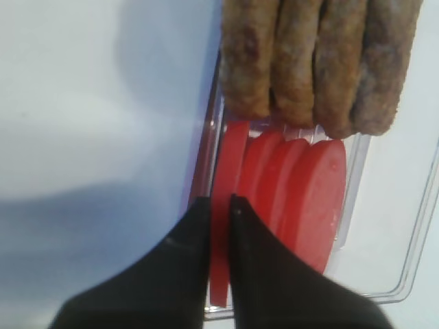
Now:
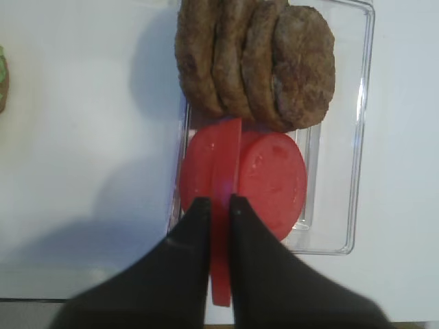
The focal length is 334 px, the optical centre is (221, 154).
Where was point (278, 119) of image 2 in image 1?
[348, 128]
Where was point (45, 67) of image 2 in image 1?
out of view
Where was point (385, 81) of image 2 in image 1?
out of view
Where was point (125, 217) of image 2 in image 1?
[107, 250]
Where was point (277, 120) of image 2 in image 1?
[347, 129]
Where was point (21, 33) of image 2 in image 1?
out of view
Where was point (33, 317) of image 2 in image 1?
out of view
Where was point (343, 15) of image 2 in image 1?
out of view
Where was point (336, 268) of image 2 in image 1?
[363, 289]
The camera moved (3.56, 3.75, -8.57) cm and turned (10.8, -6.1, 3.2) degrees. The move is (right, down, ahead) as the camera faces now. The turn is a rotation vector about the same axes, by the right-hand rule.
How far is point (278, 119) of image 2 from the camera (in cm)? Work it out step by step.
In image 1: (348, 128)
Lens distortion: small
Without the rotation = (348, 128) rotated by (-10.8, 6.1, -3.2) degrees = (391, 183)
Shift in x = 391 − 278 = 113 px
Pixels from centre = 391 − 221 = 170 px
Depth = (focal length × move right − pixels from centre × move ahead) ÷ shift = (334 × 3.56 − 170 × (-8.57)) ÷ 113 = (1189.04 − (-1456.9)) ÷ 113 = 2645.94 ÷ 113 = 23.4 cm
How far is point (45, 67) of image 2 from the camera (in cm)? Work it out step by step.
In image 1: out of view, so can't triangulate
Depth by eye ≈ 23.9 cm
